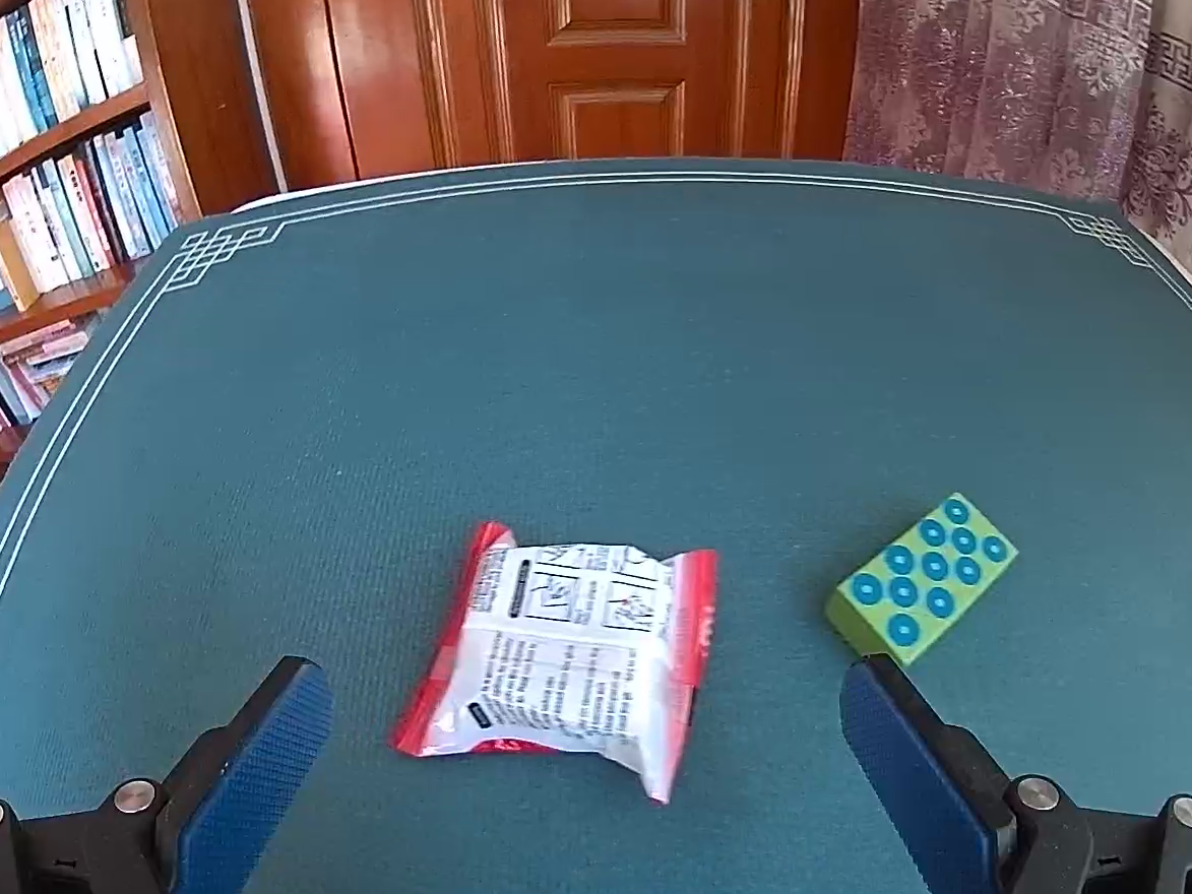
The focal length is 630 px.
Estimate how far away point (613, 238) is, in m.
0.299
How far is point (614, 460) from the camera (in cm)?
20.5
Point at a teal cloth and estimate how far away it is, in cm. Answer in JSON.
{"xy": [763, 364], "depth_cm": 23.4}
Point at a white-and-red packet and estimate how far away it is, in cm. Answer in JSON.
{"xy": [565, 647], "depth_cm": 13.5}
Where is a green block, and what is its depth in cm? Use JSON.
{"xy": [921, 583], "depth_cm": 15.4}
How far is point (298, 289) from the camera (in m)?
0.286
